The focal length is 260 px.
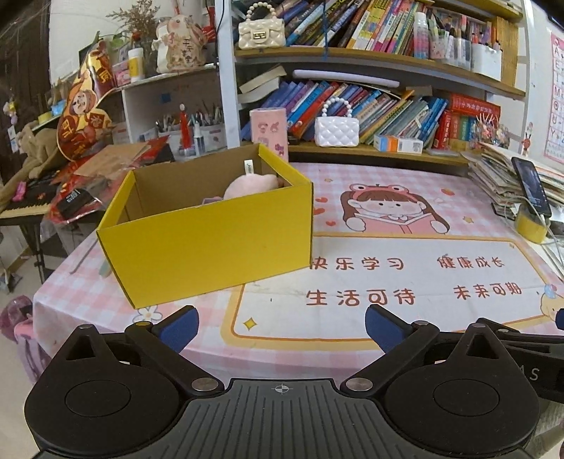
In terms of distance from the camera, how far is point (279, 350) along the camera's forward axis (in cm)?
24.4

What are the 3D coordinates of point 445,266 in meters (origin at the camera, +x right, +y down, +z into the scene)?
(0.235, 0.033, 0.331)

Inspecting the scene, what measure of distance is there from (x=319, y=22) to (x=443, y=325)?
75.5cm

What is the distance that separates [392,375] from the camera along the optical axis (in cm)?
6.3

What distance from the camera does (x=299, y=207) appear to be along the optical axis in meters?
0.289

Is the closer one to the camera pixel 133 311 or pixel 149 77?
pixel 133 311

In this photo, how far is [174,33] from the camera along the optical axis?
1.606 ft

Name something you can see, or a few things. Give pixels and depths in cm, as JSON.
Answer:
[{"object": "pink plush toy", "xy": [252, 185], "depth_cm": 33.2}, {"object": "pink table mat", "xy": [405, 283], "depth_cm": 31.0}, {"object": "white handbag", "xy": [336, 131], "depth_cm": 66.8}, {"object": "bookshelf", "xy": [353, 103], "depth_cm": 67.0}, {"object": "yellow cardboard box", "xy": [212, 244], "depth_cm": 27.4}]

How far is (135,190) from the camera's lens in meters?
0.384

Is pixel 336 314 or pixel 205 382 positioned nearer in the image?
pixel 205 382

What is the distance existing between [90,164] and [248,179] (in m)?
0.687

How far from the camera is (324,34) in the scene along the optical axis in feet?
1.826

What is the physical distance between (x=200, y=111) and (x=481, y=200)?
942 mm

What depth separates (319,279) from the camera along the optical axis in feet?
1.071

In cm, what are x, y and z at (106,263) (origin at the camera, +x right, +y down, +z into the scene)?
(-28.8, 3.2, 35.7)

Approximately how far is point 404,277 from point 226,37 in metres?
0.691

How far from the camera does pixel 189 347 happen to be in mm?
245

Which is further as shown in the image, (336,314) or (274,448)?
(336,314)
